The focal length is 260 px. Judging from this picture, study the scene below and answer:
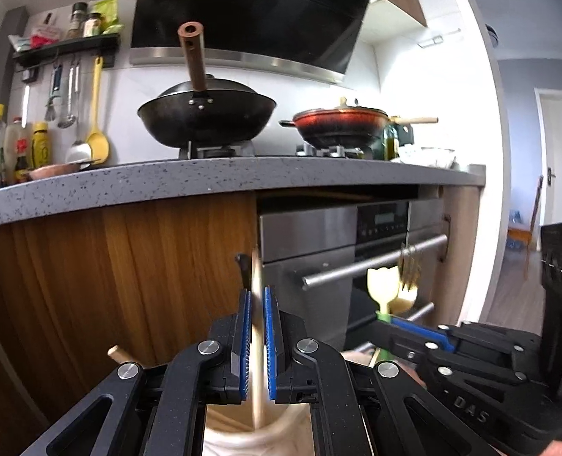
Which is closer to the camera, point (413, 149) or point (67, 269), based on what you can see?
point (67, 269)

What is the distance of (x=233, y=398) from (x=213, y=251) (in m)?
0.307

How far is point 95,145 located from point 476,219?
58.43 inches

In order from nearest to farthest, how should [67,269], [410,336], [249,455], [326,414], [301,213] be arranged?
[326,414]
[249,455]
[410,336]
[67,269]
[301,213]

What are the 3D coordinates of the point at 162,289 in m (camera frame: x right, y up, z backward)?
(-0.164, -0.086, -0.329)

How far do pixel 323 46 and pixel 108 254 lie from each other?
42.54 inches

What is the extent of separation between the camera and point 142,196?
27.2 cm

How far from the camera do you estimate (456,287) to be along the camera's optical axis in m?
0.885

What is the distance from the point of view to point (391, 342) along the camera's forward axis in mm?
145

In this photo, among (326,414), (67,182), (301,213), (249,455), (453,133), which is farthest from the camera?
(453,133)

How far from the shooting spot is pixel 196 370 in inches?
2.54

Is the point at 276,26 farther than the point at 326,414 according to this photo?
Yes

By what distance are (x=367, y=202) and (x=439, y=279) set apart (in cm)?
49.1

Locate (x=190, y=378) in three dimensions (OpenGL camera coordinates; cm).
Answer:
(-2.5, -4.2, -6.1)

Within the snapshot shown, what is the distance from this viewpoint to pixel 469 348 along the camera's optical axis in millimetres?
126

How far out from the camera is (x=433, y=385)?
0.097 m

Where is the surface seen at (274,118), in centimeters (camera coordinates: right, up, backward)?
(-1.9, 44.3, -98.5)

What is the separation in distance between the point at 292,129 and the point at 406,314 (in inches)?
32.11

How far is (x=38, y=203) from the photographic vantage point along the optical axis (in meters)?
0.204

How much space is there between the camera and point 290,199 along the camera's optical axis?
0.461 m

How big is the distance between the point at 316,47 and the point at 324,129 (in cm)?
47.2

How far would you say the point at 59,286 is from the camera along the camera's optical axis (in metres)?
0.251

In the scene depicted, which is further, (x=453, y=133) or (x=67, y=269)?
(x=453, y=133)
